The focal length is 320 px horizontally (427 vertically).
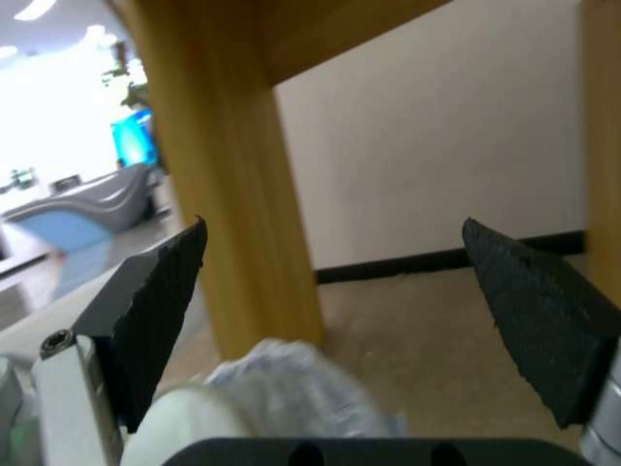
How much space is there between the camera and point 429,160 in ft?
3.331

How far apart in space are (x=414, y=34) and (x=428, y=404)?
78.2cm

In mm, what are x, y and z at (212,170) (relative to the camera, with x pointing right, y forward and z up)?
(-193, 610, 91)

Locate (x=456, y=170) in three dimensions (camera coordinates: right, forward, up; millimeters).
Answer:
(461, 991, 149)

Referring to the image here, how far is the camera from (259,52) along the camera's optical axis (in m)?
0.808

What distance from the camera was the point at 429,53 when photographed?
94.2 centimetres

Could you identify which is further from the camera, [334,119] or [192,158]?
[334,119]

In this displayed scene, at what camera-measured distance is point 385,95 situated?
1020mm

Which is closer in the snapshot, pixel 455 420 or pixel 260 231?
pixel 455 420

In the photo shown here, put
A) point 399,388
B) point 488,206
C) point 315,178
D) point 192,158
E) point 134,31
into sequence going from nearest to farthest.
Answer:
point 134,31, point 192,158, point 399,388, point 488,206, point 315,178

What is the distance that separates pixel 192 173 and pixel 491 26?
85.6cm

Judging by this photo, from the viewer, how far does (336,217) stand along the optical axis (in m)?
1.192

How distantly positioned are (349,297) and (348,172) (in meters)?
0.334

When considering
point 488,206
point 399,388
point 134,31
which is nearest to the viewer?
point 134,31

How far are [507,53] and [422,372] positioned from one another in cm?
70.1

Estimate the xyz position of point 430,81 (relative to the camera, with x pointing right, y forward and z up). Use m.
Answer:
(0.367, 0.959, 0.350)

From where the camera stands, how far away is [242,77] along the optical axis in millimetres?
731

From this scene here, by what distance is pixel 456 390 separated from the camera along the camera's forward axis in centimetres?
63.2

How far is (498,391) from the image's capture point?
1.968 feet

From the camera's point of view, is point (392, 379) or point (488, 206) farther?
point (488, 206)

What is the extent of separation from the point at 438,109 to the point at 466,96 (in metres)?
0.081

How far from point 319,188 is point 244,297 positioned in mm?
604

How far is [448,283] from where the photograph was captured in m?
0.961
